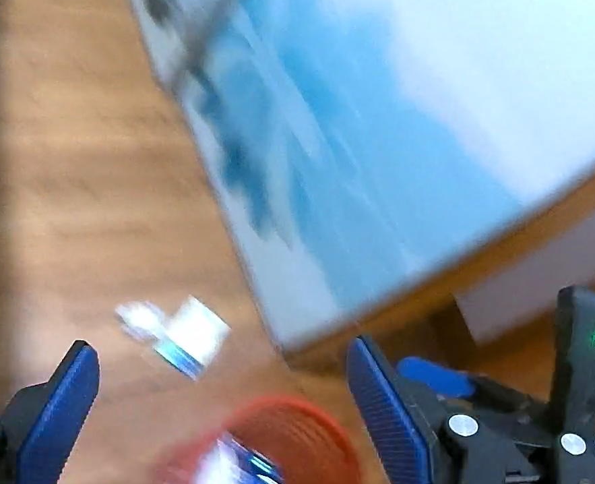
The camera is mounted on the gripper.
> Work out how far the spot at pixel 500,158 is from the camera's viewpoint. A rough figure will do.
Depth: 505 millimetres.
> Distance from camera: which is greater, the blue-and-white panel at pixel 424,81 or the spot at pixel 127,213?
The spot at pixel 127,213 is farther.
> Is it the case that the spot at pixel 36,447 lies farther from the camera than the blue can at pixel 255,469?
no
> How far is the spot at pixel 102,269 from me, looking through this camera? A rough figure will do.
It's 710 millimetres away.
